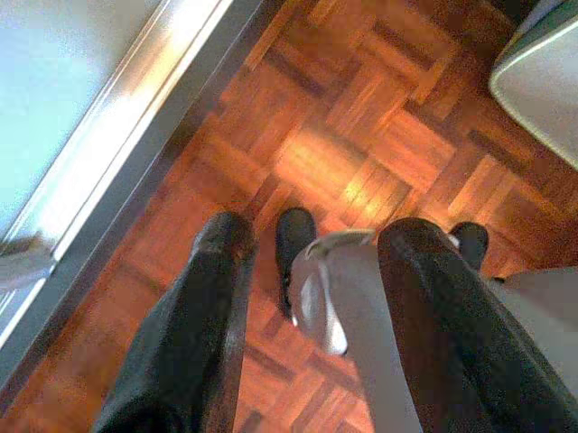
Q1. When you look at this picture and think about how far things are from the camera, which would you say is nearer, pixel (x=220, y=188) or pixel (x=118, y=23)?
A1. pixel (x=118, y=23)

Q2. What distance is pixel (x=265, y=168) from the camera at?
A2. 25.0 in

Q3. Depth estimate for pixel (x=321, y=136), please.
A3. 25.2 in

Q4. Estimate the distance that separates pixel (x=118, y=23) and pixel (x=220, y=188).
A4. 11.0 in

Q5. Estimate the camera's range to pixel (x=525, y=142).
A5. 25.9 in

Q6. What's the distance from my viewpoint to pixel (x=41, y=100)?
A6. 15.4 in

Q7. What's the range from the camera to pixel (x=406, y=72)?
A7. 25.2 in

